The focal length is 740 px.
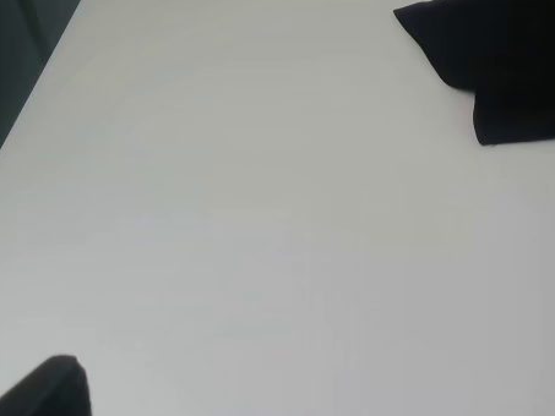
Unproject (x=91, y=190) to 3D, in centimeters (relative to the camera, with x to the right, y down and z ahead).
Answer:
(-12.2, -1.2, 49.1)

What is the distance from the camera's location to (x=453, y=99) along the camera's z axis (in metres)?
0.54

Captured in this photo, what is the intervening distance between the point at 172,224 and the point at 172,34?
0.634 ft

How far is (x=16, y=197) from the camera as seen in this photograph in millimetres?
488

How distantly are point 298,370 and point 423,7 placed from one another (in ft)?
1.10

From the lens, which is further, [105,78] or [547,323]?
[105,78]

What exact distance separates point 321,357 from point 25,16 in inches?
27.21

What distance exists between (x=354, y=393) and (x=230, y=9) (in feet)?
1.15

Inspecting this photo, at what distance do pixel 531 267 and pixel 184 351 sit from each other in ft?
0.69

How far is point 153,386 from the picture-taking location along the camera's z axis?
400 mm

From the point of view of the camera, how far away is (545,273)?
44.5 centimetres

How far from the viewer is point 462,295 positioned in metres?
0.44

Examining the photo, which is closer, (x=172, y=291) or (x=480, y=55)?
(x=172, y=291)

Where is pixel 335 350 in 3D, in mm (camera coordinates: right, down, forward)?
(32, 79, 413)

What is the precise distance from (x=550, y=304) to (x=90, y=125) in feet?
1.07

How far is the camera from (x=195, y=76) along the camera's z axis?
562 millimetres

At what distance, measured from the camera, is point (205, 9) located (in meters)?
0.61

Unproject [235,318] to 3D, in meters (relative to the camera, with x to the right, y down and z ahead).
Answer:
(-0.024, 0.063, 0.427)

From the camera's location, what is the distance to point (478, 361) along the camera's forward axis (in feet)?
1.34

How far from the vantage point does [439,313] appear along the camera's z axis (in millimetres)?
428

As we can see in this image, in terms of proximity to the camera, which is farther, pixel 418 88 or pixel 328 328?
pixel 418 88
